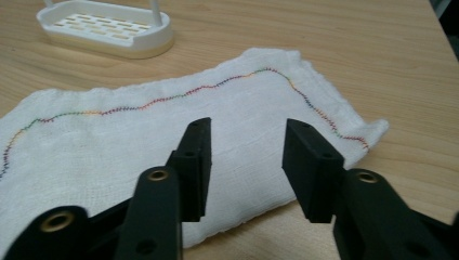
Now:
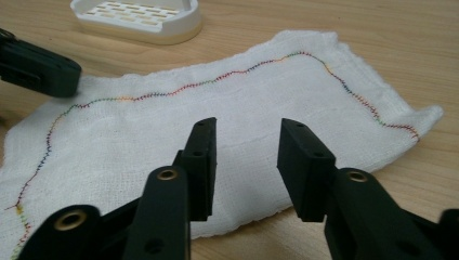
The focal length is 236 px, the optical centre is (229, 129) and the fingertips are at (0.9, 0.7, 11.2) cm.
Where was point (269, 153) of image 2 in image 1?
[235, 165]
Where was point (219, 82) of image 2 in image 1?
[189, 97]
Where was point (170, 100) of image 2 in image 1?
[140, 114]
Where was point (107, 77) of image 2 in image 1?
[73, 90]
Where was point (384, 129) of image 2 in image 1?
[341, 141]
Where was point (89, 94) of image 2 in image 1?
[53, 108]
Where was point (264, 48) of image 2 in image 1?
[233, 64]
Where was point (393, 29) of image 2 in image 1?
[350, 49]
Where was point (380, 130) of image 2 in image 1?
[337, 142]
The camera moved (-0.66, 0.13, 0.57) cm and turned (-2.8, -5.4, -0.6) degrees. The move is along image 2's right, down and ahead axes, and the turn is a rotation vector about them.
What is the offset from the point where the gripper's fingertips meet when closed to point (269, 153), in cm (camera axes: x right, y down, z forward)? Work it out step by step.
In image 1: (235, 165)
Lens distortion: small
With the camera's turn undone = (235, 165) rotated by (2.8, 5.4, 0.6) degrees = (257, 154)
Parallax in x = 257 − 269 = -12 px
Pixels from centre = 257 − 229 = 28 px
Depth = (focal length × move right − pixels from centre × move ahead) / parallax = (236 × (-0.66) − 28 × 0.57) / (-12) = (-155.76 − 15.96) / (-12) = -171.72 / (-12) = 14.3 cm
Right of the camera = (x − centre x) × depth / focal length = (269 − 229) × 14.3 / 236 = 2.4 cm
Down from the camera = (y − centre y) × depth / focal length = (153 − 129) × 14.3 / 236 = 1.5 cm
Offset = (right, down, depth) − fingertips = (2.4, 1.5, 14.3) − (0.9, 0.7, 11.2) = (1.5, 0.8, 3.1) cm
Between the fingers? no
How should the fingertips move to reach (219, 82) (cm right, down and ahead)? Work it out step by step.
In image 1: (189, 97)
Lens distortion: small
With the camera's turn undone = (189, 97) rotated by (2.8, 5.4, 0.6) degrees = (212, 85)
Parallax in x = 212 − 219 = -7 px, too small to triangulate
Estimated depth ≈ 20.1 cm
Right of the camera = (x − centre x) × depth / focal length = (219 − 229) × 20.1 / 236 = -0.9 cm
Down from the camera = (y − centre y) × depth / focal length = (82 − 129) × 20.1 / 236 = -4.0 cm
Offset = (right, down, depth) − fingertips = (-0.9, -4.0, 20.1) − (0.9, 0.7, 11.2) = (-1.8, -4.7, 8.9) cm
Between the fingers? no
